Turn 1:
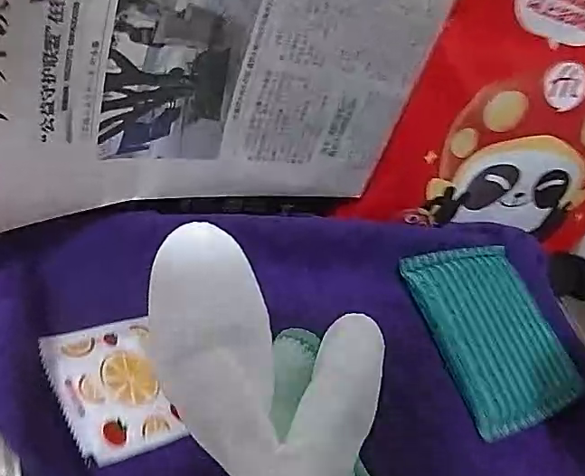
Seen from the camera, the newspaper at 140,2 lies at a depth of 8.3 inches.
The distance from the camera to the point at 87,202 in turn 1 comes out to 9.5 inches.
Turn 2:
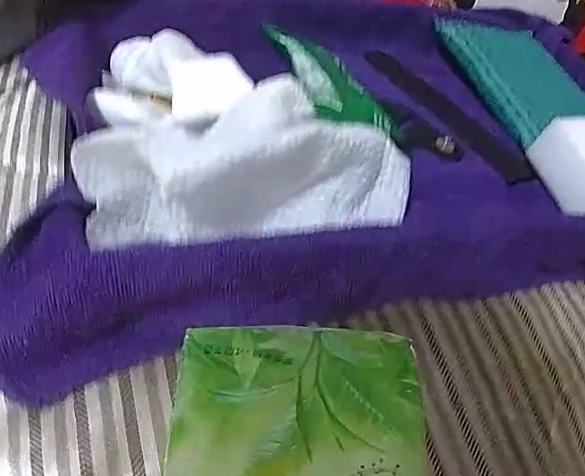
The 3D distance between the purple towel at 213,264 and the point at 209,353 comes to 2.1 inches.
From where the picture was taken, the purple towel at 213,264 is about 6.6 inches away.
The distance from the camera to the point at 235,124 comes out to 7.8 inches.
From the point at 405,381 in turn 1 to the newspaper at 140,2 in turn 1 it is 9.1 inches.
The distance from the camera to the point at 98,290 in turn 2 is 6.1 inches.
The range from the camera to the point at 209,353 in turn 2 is 4.5 inches.
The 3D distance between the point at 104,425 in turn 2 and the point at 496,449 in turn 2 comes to 5.2 inches.
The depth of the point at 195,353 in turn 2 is 4.5 inches.
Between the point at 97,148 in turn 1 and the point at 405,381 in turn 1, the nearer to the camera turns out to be the point at 97,148 in turn 1.
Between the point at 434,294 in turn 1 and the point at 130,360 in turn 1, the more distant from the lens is the point at 434,294 in turn 1.
